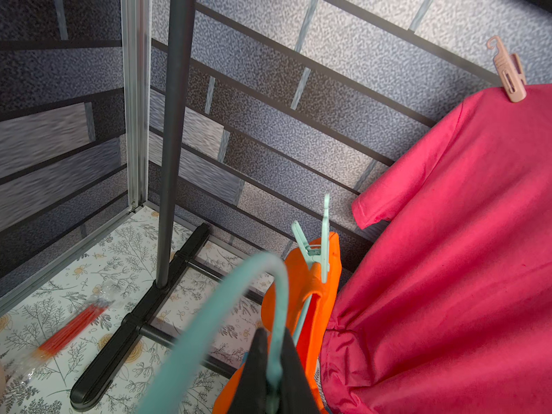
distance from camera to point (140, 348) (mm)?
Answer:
419 millimeters
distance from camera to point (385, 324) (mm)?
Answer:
439 millimeters
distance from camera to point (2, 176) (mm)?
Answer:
343 millimeters
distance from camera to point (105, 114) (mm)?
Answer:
466 millimeters
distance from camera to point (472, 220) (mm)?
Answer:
318 millimeters
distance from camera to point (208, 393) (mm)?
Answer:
412 millimeters
